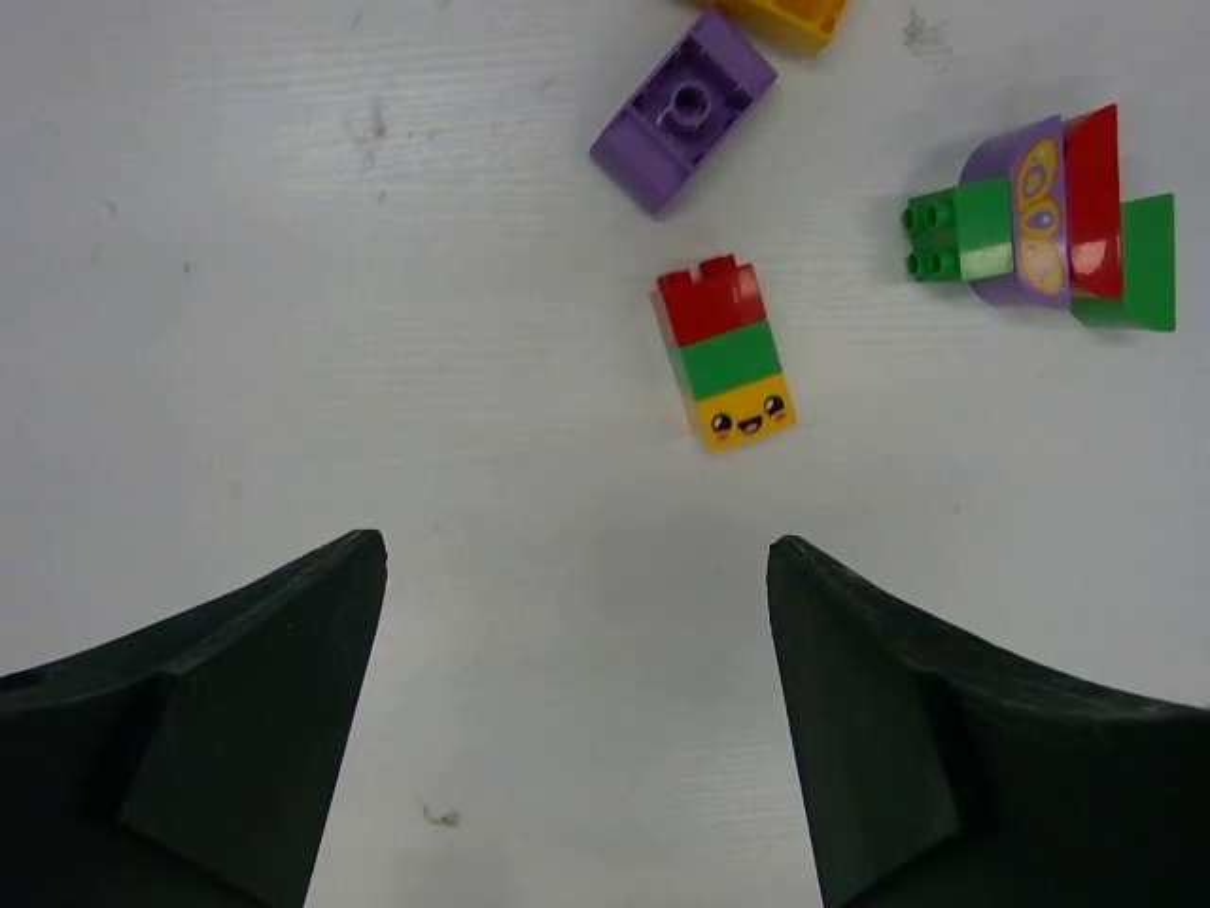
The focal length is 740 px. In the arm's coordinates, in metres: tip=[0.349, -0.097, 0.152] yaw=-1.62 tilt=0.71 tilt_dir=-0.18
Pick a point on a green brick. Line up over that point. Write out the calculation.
Green brick: pixel (959, 227)
Going straight down, the gripper lands at: (543, 447)
Error right in the image ~ 0.136 m
Error up in the image ~ 0.078 m
Image right, in the arm's axes = (cos(yaw), sin(yaw)) = (cos(-1.62), sin(-1.62)) = (-0.049, -0.999)
Image up, in the arm's axes = (-sin(yaw), cos(yaw)) = (0.999, -0.049)
Move = error right * image right + error up * image up = 0.136 * (-0.049, -0.999) + 0.078 * (0.999, -0.049) = (0.071, -0.140) m
Target = tip + move = (0.349, -0.097) + (0.071, -0.140) = (0.420, -0.237) m
Length of the move = sqrt(0.071**2 + (-0.140)**2) = 0.157 m
Lined up before the move (within 0.02 m)? 0.157 >= 0.02, so no
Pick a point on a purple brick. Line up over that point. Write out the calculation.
Purple brick: pixel (711, 80)
Going straight down, the gripper lands at: (543, 447)
Error right in the image ~ 0.054 m
Error up in the image ~ 0.124 m
Image right, in the arm's axes = (cos(yaw), sin(yaw)) = (cos(-1.62), sin(-1.62)) = (-0.049, -0.999)
Image up, in the arm's axes = (-sin(yaw), cos(yaw)) = (0.999, -0.049)
Move = error right * image right + error up * image up = 0.054 * (-0.049, -0.999) + 0.124 * (0.999, -0.049) = (0.121, -0.060) m
Target = tip + move = (0.349, -0.097) + (0.121, -0.060) = (0.470, -0.157) m
Length of the move = sqrt(0.121**2 + (-0.060)**2) = 0.135 m
Lined up before the move (within 0.02 m)? 0.135 >= 0.02, so no
